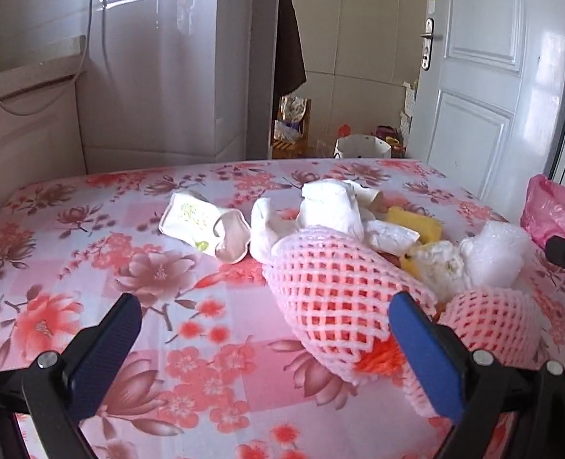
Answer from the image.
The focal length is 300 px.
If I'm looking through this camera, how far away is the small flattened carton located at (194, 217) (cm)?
28.2 centimetres
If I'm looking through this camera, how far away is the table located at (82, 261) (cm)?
25.6 centimetres
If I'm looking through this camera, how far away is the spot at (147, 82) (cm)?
44.6 centimetres
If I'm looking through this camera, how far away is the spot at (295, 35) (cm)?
69.6 centimetres
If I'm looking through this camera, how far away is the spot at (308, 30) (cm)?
179.4 centimetres
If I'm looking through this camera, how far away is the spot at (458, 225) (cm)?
38.3 centimetres
